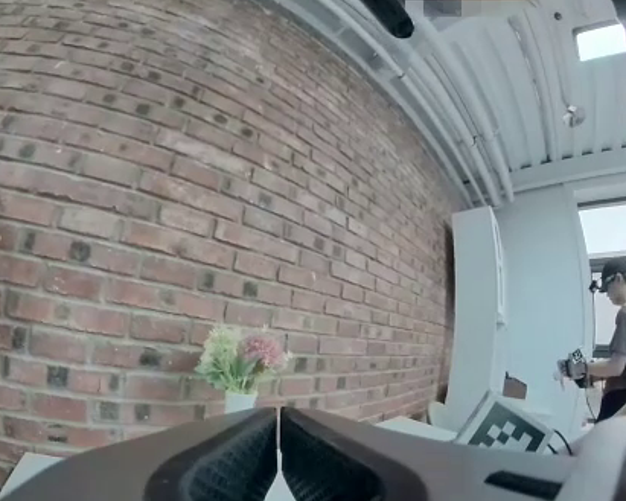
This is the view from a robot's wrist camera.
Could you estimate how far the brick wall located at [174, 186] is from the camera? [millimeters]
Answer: 466 millimeters
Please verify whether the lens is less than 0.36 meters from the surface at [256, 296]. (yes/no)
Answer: no
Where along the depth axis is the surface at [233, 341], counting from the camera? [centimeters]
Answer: 35.4 centimeters
